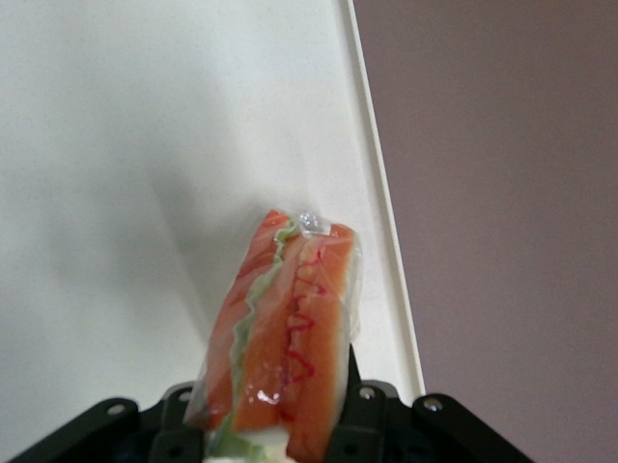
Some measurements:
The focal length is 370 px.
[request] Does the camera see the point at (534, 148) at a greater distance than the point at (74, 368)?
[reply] yep
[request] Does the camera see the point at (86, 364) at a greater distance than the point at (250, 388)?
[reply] yep
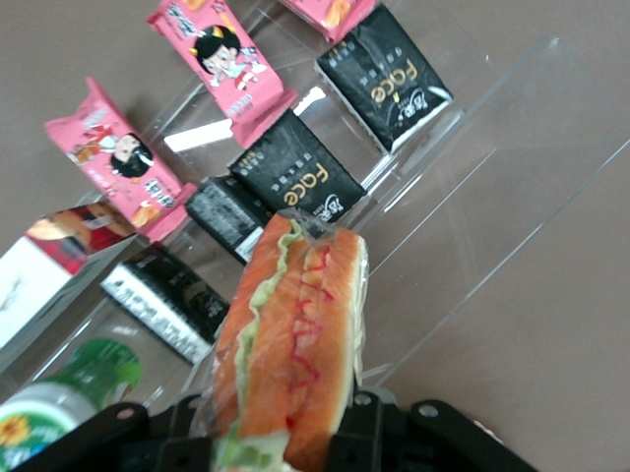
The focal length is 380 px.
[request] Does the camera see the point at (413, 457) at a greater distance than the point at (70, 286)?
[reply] nope
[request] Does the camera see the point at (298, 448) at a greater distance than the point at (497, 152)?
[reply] nope
